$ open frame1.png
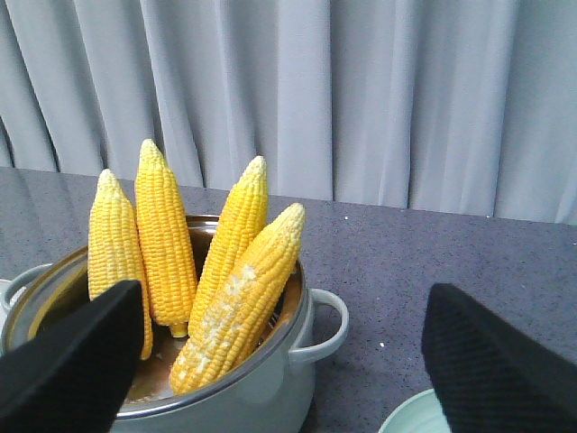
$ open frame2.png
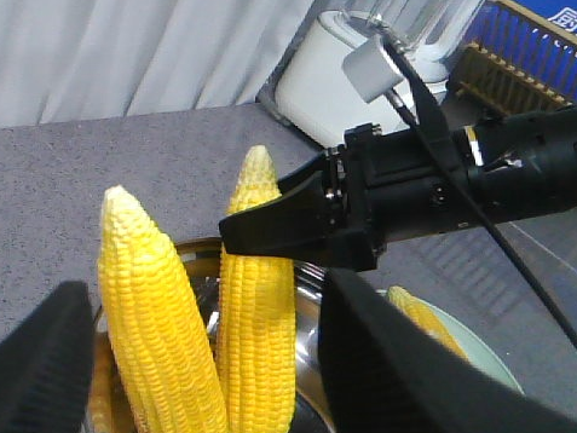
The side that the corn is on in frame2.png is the left.
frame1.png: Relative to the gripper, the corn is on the left.
